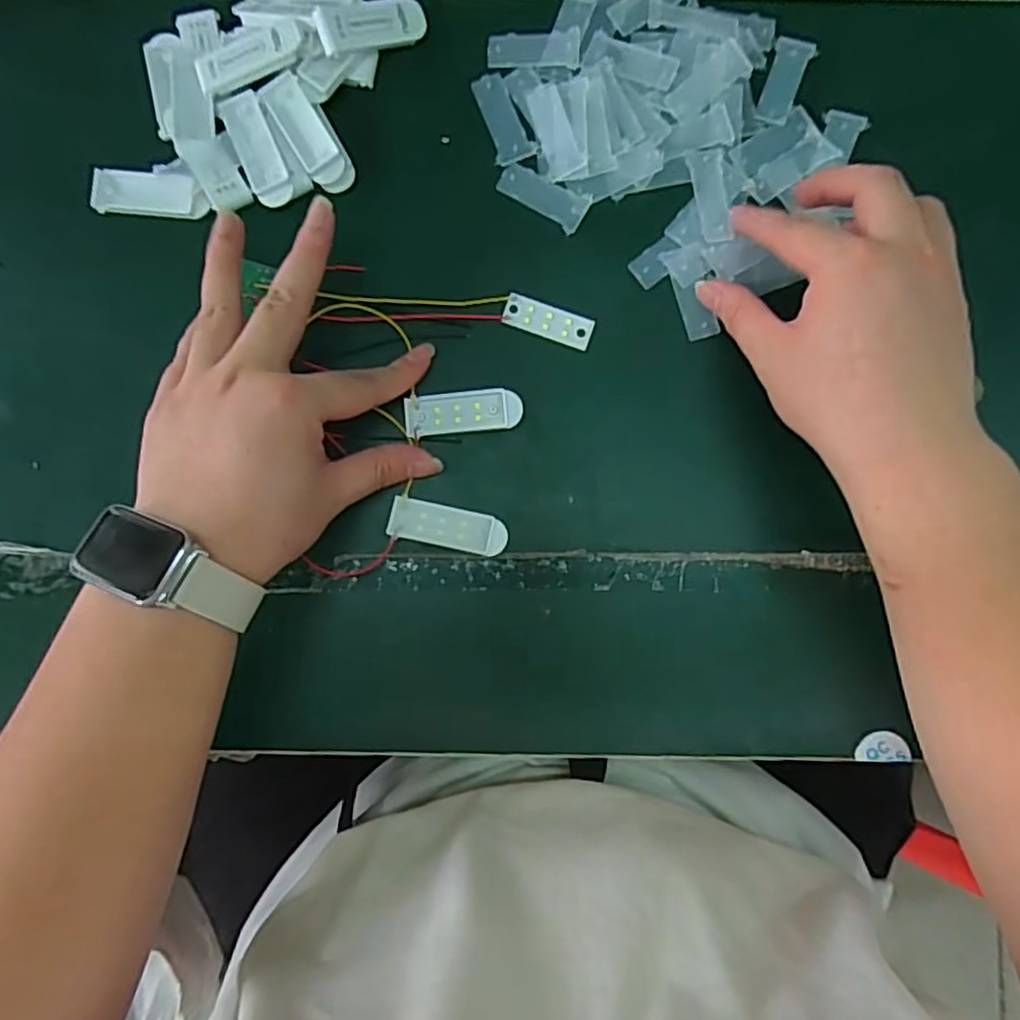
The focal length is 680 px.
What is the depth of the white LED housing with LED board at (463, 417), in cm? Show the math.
Endpoints: (404, 418), (524, 408)
Actual span ≈ 6.1 cm
Apparent span = √((524 − 404)² + (418 − 408)²) = 120 px
Depth = focal length × actual span / apparent span = 680 × 6.1 / 120 = 34.6 cm
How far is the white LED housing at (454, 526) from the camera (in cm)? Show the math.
Endpoints: (390, 514), (508, 540)
Actual span ≈ 6.0 cm
Apparent span = √((508 − 390)² + (540 − 514)²) = 121 px
Depth = focal length × actual span / apparent span = 680 × 6.0 / 121 = 33.7 cm
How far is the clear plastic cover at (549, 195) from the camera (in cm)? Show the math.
Endpoints: (504, 169), (584, 219)
Actual span ≈ 4.9 cm
Apparent span = √((584 − 504)² + (219 − 169)²) = 94 px
Depth = focal length × actual span / apparent span = 680 × 4.9 / 94 = 35.4 cm
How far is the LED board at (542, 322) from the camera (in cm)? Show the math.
Endpoints: (504, 307), (591, 337)
Actual span ≈ 4.7 cm
Apparent span = √((591 − 504)² + (337 − 307)²) = 92 px
Depth = focal length × actual span / apparent span = 680 × 4.7 / 92 = 34.7 cm
